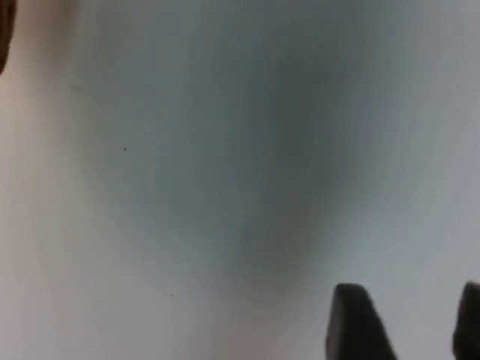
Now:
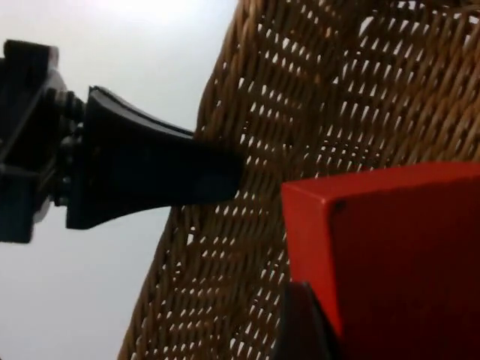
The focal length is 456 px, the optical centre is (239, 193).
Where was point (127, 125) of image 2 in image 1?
out of view
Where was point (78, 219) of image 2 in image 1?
moved
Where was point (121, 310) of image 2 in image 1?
out of view
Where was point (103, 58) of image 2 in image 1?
out of view
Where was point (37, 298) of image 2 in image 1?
out of view
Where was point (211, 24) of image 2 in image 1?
out of view
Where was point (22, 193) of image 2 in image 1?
moved
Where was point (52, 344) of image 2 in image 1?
out of view
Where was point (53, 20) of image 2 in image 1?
out of view
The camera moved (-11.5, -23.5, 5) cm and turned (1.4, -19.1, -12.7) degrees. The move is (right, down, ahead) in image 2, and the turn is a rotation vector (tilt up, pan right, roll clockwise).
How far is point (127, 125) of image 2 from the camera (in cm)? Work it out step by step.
Same point in image 1: out of view, so can't triangulate
Estimated depth: about 18.1 cm
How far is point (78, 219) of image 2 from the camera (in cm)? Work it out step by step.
Same point in image 1: it moved, so can't triangulate
Estimated depth: about 18.5 cm
